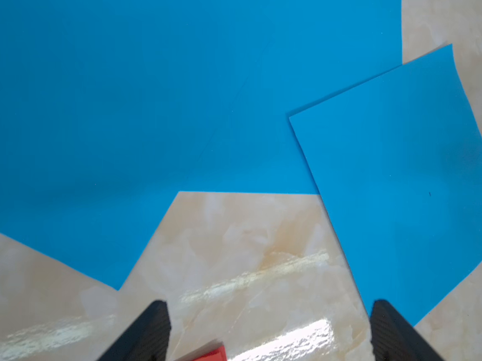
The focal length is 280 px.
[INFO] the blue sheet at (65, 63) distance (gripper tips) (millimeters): 179
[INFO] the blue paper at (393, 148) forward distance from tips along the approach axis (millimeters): 161
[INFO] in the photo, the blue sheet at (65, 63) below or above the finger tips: above
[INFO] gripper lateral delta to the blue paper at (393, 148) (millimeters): 106 right
